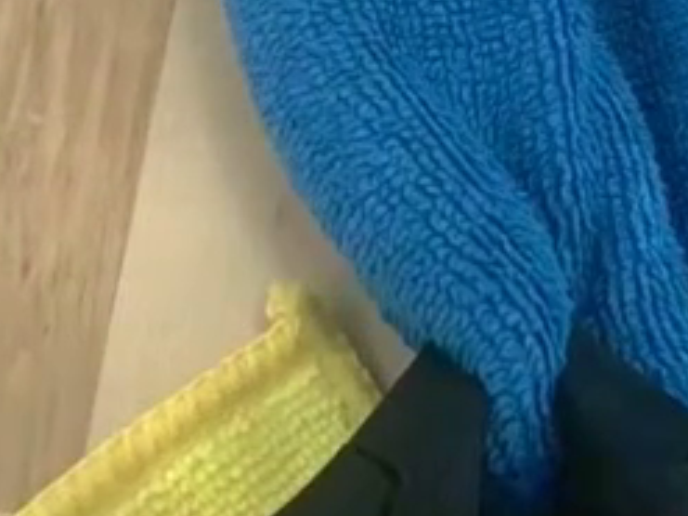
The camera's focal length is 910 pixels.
Operator: Along the viewing direction, how far away is the point at (x=499, y=213)?
A. 98 mm B. 64 mm
Robot: A
Operator: How far into the scene is the point at (x=310, y=157), counting from the camera?
A. 105 mm B. 56 mm C. 195 mm D. 362 mm
Robot: A
Operator: From this vantage point, how far off is the point at (x=1, y=472)?
A. 34 mm B. 61 mm C. 107 mm
Robot: C
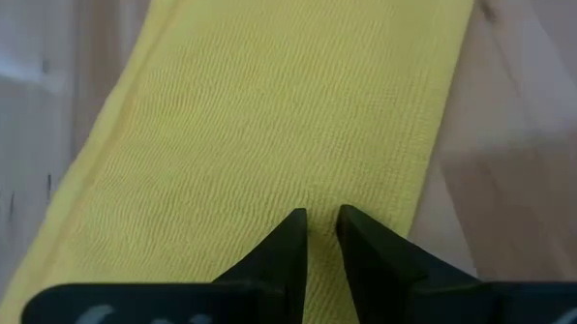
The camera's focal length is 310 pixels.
Operator: Along the viewing direction, how far away is the yellow strip at (x=315, y=183)?
A. 207 mm B. 107 mm
Robot: B
Operator: How far into the scene is the point at (x=542, y=128), counting from the camera?
A. 144 mm B. 88 mm
Robot: B
Operator: From this vantage point, how far off is the point at (x=75, y=22)?
A. 241 mm B. 160 mm
Robot: B
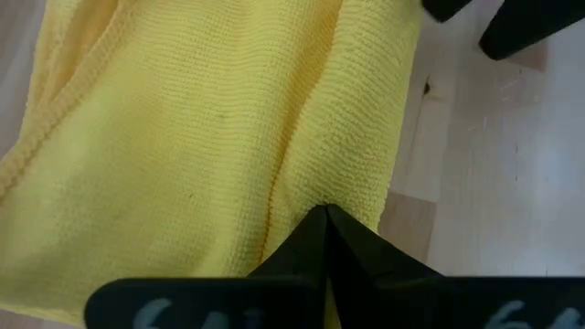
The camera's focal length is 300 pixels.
Operator: Along the viewing direction, how far away is the towel at (x=201, y=128)?
A. 70 mm B. 123 mm C. 214 mm D. 40 mm
Robot: B
Operator: How far into the scene is the closed point at (x=324, y=219), counting from the camera?
A. 91 mm B. 42 mm C. 9 mm D. 19 mm
Robot: A
Operator: From this vantage point, how far off is the point at (x=569, y=224)?
A. 78 mm B. 122 mm
Robot: B
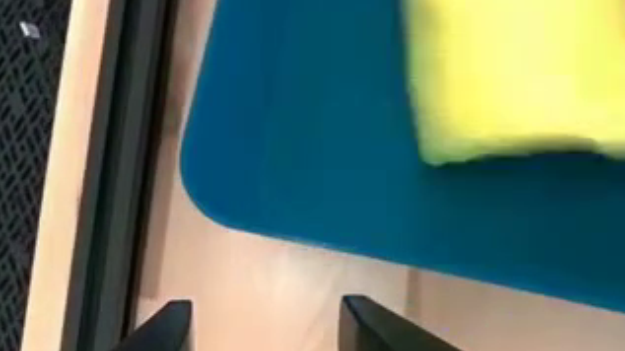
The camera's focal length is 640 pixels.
Operator: Along the viewing direction, how far away is the point at (x=60, y=135)?
A. 225 mm B. 109 mm
Robot: A
Operator: How far into the scene is the point at (x=553, y=30), counting from the camera?
A. 109 mm B. 178 mm
Robot: B
Operator: From this vantage point, how far off is the point at (x=36, y=350)?
A. 65 mm B. 117 mm C. 377 mm D. 210 mm
Robot: D
